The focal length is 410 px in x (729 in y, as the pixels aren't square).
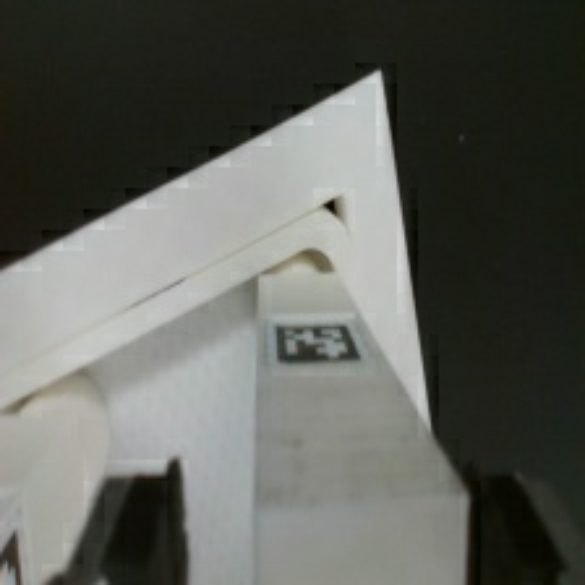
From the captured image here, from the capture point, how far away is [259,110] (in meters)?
0.178

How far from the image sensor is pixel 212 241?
15.3 cm

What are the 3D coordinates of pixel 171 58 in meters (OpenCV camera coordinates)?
(-0.052, -0.054, 0.173)

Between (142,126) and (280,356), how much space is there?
0.383 ft

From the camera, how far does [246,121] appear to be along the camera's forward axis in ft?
0.584

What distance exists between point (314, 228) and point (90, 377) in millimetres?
105

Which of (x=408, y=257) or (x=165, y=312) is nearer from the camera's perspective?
(x=165, y=312)

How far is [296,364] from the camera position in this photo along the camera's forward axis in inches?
3.31

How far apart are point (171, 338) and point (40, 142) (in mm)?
70

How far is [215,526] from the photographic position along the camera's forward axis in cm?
19.2

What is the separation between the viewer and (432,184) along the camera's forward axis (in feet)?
0.616

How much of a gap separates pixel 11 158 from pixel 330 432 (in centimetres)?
16.8

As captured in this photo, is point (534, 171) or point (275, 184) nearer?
point (275, 184)

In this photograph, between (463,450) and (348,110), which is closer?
(348,110)

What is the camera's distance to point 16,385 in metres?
0.151

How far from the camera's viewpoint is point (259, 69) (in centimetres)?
17.6

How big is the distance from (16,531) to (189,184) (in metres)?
0.079

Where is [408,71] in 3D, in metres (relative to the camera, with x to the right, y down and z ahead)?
(0.049, -0.053, 0.182)

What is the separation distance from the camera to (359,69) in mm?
180

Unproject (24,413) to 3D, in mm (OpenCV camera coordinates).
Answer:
(-100, 26, 153)

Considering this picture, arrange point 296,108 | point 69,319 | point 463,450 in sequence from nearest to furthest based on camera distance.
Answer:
point 69,319 → point 296,108 → point 463,450

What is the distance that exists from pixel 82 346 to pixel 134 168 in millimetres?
48

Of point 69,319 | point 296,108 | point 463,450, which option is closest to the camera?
point 69,319
